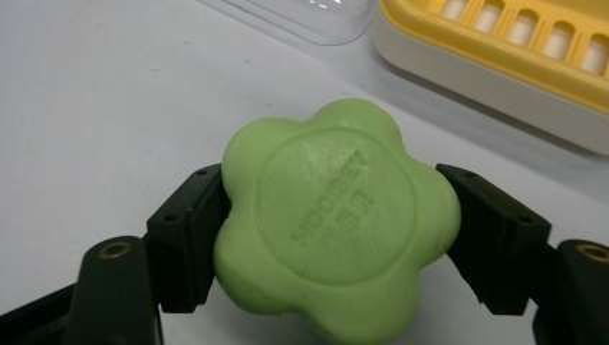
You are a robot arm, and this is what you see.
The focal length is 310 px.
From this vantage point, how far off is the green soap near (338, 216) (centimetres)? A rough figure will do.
7 centimetres
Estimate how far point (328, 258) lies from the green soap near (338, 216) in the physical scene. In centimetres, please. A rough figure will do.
1 centimetre
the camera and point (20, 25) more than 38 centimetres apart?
Nope
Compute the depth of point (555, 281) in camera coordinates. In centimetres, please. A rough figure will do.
6 centimetres
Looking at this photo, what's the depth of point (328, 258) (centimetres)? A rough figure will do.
7 centimetres
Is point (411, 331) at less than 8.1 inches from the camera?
Yep
